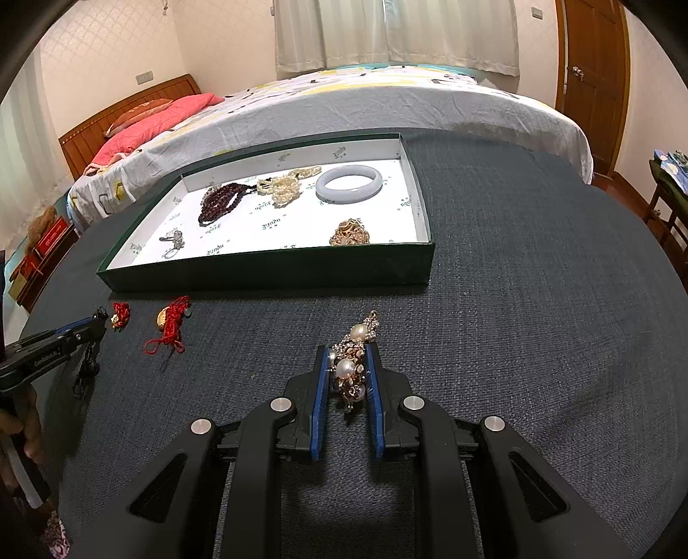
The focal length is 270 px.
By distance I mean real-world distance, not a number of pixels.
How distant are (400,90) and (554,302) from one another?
450 mm

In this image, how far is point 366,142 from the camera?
283 mm

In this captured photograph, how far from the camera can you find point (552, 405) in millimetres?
99

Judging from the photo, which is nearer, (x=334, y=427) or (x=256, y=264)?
(x=334, y=427)

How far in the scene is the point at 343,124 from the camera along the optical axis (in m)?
0.443

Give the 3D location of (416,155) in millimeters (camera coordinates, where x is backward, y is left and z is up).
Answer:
(-322, -95, 184)

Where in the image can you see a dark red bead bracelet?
(223, 200)

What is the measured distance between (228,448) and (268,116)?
592 millimetres

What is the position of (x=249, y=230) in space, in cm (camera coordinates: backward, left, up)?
(-23.4, 9.3, 5.5)

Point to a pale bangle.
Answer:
[350, 183]

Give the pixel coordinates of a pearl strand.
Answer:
(284, 187)

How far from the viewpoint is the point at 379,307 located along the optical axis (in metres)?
0.160

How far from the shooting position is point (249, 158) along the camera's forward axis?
1.000 feet

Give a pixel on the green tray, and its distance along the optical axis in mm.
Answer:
(266, 275), 169 mm

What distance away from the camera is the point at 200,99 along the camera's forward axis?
110.9 cm

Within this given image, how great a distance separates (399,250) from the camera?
0.474ft

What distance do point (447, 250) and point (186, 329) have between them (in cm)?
20.3

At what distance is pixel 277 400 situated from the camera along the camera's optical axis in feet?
0.259

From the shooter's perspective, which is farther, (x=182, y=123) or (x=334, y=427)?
(x=182, y=123)

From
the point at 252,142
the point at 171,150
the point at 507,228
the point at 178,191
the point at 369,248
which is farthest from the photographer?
the point at 171,150

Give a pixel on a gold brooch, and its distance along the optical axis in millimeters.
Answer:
(348,234), 191 millimeters

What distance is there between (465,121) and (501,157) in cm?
13.4
